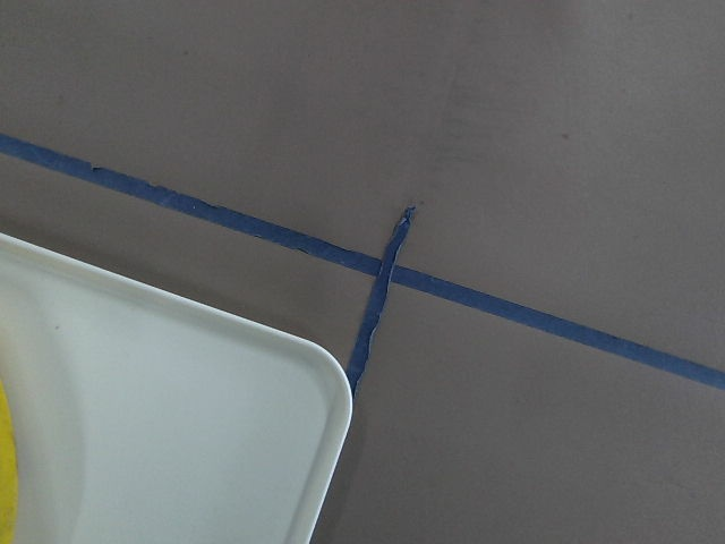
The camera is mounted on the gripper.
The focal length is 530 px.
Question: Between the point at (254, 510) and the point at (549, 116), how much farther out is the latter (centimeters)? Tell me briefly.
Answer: By about 4.5 cm.

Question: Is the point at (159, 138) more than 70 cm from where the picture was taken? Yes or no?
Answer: No.

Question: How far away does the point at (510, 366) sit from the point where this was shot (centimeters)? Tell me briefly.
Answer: 29.2 cm, roughly.

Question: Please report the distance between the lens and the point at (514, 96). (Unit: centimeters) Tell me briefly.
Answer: Roughly 31.1 cm from the viewpoint.

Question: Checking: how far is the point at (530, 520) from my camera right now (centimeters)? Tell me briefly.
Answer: Depth: 28.3 cm.

